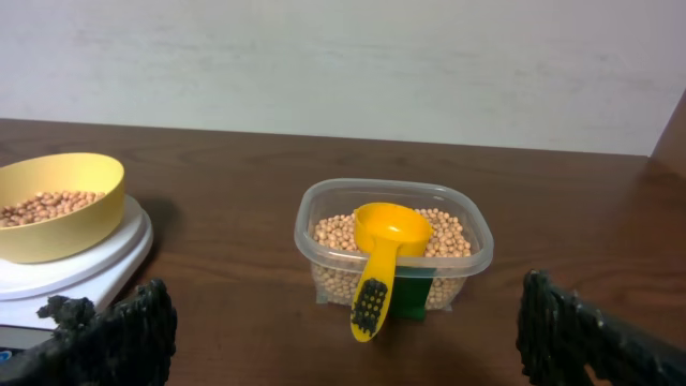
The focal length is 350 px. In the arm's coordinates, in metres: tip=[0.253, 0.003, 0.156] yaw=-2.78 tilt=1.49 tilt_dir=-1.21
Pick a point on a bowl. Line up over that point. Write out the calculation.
Bowl: pixel (56, 203)
Spot straight below the gripper: below the image
Offset right in the image ≈ -0.260 m
Offset up in the image ≈ 0.203 m
Image right, in the arm's axes = (cos(yaw), sin(yaw)) = (cos(-2.78), sin(-2.78)) = (-0.935, -0.354)
Image up, in the arm's axes = (-sin(yaw), cos(yaw)) = (0.354, -0.935)
Move = offset right × image right + offset up × image up = -0.260 × (-0.935, -0.354) + 0.203 × (0.354, -0.935) = (0.315, -0.098) m
Goal = tip + move = (0.253, 0.003) + (0.315, -0.098) = (0.568, -0.095) m
Distance to move = √(0.315² + (-0.098)²) = 0.330 m
Lined up to begin with (within 0.02 m)? 0.330 ≥ 0.02, so no
